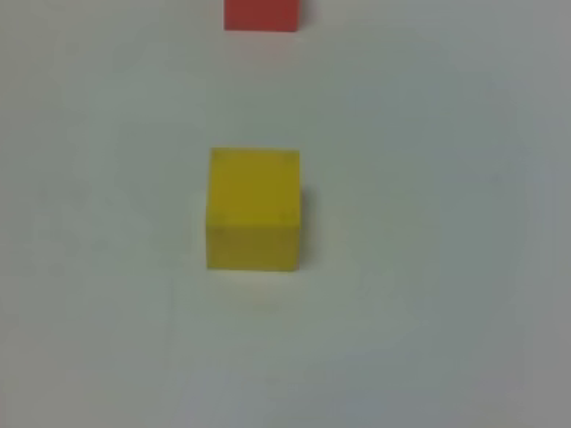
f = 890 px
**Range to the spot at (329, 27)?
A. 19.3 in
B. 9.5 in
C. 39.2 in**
A. 19.3 in

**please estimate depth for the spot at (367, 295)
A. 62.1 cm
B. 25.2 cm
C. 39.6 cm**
C. 39.6 cm

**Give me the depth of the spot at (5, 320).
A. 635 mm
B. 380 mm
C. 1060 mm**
B. 380 mm

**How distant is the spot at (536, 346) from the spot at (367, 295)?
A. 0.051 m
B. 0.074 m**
B. 0.074 m

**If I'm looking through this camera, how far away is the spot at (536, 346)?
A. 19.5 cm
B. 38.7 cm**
B. 38.7 cm

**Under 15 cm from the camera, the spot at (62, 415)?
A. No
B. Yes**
A. No

